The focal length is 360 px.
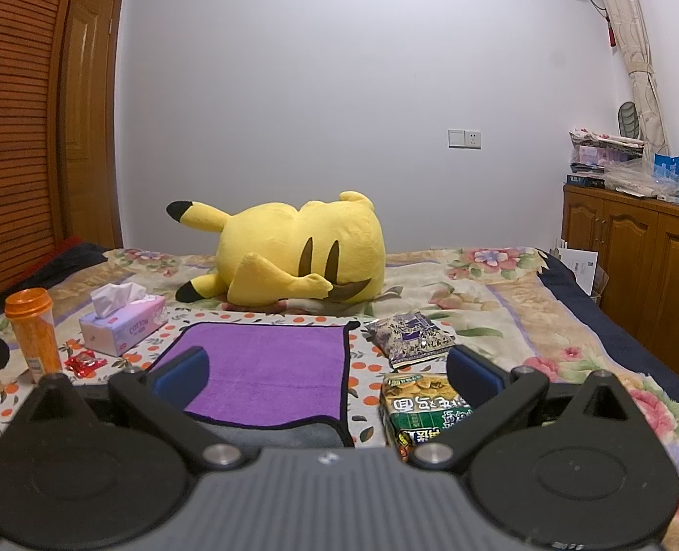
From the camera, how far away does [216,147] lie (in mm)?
1769

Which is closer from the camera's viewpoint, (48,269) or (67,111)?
(48,269)

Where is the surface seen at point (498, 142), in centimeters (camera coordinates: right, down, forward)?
(82.4, -68.0, 164.6)

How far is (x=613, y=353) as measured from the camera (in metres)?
0.515

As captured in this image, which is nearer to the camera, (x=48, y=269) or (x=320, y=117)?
(x=48, y=269)

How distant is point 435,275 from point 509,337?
37.7 cm

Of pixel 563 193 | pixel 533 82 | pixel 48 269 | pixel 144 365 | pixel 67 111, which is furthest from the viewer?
pixel 563 193

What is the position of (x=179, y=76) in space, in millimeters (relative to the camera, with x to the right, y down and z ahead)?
(-893, -1116, 1657)

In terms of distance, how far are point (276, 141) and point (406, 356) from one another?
1.521 meters

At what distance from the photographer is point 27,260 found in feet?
2.481

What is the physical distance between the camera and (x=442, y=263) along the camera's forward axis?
1.026 meters

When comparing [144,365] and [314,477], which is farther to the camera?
[144,365]

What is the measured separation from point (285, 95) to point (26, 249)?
140.4cm

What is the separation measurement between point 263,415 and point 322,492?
0.386m

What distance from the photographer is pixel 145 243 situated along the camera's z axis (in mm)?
1965

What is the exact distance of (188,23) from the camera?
1.557 meters

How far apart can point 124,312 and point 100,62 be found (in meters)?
1.889

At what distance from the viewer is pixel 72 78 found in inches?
51.16

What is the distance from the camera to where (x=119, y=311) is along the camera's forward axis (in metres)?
0.541

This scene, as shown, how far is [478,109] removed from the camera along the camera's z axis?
5.280ft

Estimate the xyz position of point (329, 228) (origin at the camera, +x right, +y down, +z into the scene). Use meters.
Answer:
(-0.021, -0.100, 0.762)

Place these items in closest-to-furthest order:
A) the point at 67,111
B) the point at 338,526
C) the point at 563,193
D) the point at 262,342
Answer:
the point at 338,526
the point at 262,342
the point at 67,111
the point at 563,193

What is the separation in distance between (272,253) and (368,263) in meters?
0.203
